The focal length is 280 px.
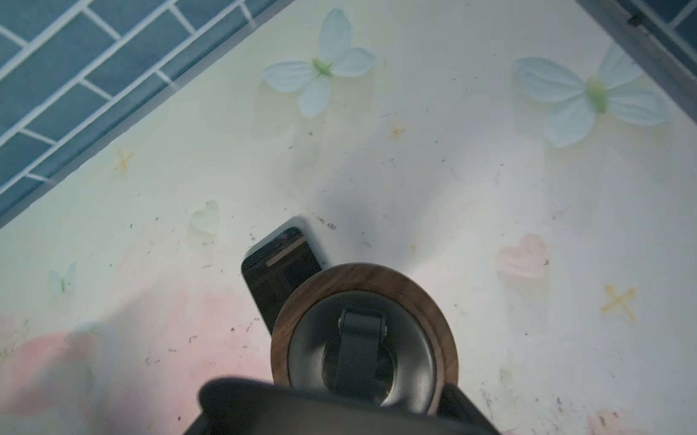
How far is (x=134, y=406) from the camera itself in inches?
10.52

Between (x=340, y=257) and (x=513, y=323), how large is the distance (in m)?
0.148

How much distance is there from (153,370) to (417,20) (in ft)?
1.388

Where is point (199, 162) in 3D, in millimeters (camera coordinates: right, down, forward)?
(-165, -56, 313)

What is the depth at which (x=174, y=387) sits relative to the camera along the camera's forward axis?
264 mm

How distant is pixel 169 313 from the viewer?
0.923 ft

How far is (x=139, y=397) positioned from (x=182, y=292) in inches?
4.22

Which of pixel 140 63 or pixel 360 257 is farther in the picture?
pixel 140 63

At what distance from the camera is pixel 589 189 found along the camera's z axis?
0.789ft

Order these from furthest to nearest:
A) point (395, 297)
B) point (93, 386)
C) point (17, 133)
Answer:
1. point (17, 133)
2. point (93, 386)
3. point (395, 297)

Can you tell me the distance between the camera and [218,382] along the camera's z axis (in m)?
0.056

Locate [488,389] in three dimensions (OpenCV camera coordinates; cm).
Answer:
(10.8, 12.6, 22.1)

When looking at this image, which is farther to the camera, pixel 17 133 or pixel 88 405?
pixel 17 133

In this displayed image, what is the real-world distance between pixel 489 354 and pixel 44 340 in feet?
1.543

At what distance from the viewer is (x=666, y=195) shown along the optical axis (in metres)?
0.231

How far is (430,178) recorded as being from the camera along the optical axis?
264 millimetres

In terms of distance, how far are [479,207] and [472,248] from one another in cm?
3.4

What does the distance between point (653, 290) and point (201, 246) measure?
384 millimetres

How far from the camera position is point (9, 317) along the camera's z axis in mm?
320

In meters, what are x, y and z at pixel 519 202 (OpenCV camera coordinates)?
(0.141, -0.011, 0.247)

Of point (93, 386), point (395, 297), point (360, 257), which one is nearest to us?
point (395, 297)

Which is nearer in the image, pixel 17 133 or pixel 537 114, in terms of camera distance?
pixel 537 114

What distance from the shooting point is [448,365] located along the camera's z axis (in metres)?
0.133
